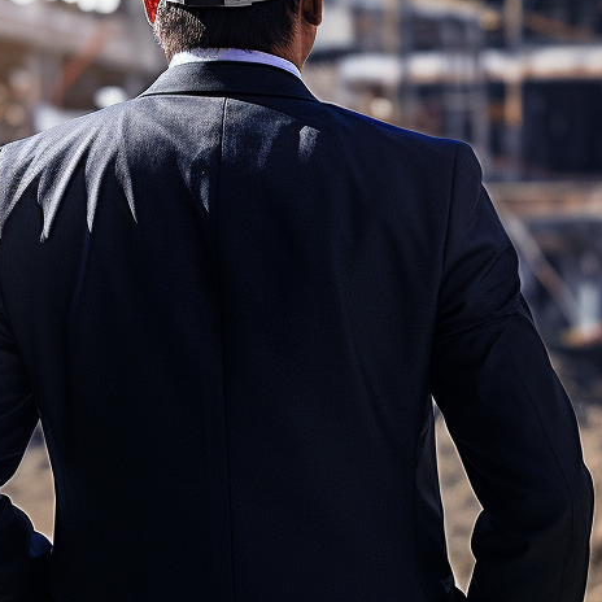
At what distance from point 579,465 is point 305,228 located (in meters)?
0.46

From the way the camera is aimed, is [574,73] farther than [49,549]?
Yes

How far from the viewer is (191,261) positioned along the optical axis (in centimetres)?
164

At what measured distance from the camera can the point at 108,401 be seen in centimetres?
168

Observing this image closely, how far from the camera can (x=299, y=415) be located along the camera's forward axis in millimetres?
1638

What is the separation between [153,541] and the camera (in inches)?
66.2

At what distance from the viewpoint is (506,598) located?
1722mm

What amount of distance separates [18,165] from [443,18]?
27.1 meters

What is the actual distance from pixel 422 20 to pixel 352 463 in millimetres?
28101

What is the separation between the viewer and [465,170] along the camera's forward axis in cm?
167

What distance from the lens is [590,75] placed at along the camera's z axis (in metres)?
27.3

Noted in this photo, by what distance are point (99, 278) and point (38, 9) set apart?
28798mm

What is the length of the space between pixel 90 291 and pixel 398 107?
21.0 metres

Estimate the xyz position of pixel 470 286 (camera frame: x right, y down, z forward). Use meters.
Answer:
(0.21, -0.02, 1.66)

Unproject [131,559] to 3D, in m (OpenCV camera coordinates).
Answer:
(-0.21, 0.32, 1.70)

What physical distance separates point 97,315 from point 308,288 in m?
0.27

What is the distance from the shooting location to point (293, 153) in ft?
5.36

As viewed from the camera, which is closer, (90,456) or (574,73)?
(90,456)

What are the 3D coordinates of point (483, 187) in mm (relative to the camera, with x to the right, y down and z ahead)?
(234, -146, 1735)

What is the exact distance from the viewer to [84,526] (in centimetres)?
173

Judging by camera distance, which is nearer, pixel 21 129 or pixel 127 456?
pixel 127 456
